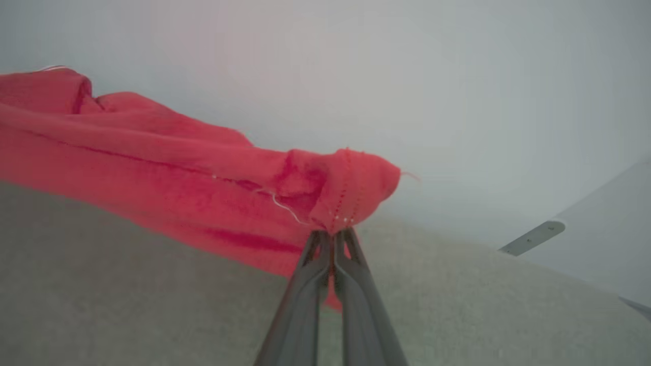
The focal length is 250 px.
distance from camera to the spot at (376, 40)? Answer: 25.7 centimeters
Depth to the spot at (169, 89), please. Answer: 35.8 centimeters
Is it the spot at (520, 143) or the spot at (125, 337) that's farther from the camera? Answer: the spot at (520, 143)
